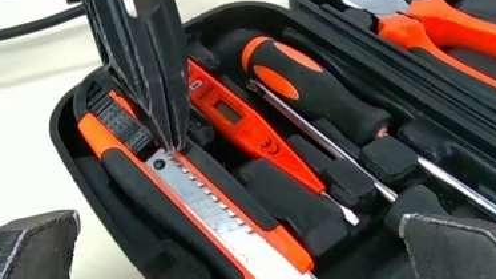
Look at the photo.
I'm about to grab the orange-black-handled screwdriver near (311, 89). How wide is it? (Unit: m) 0.022 m or so.
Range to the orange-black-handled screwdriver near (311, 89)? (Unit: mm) 241 mm from the camera.
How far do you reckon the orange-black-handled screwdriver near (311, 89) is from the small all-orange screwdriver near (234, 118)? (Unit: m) ~0.038 m
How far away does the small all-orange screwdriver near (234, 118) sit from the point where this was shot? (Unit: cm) The depth is 23.9 cm.
